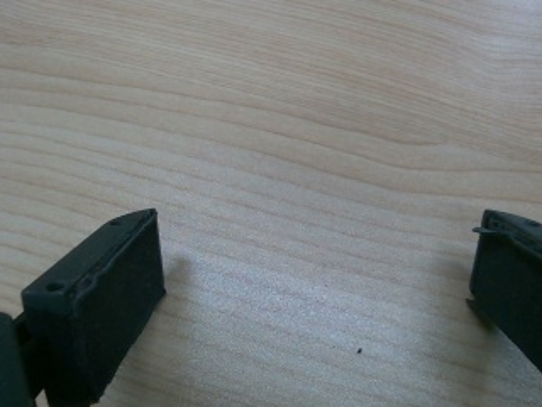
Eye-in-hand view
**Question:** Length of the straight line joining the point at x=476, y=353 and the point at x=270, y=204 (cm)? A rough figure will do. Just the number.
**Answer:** 7

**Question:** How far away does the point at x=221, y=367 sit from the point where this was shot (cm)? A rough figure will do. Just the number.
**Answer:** 9

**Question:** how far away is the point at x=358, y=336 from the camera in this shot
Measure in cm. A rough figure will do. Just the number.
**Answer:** 9

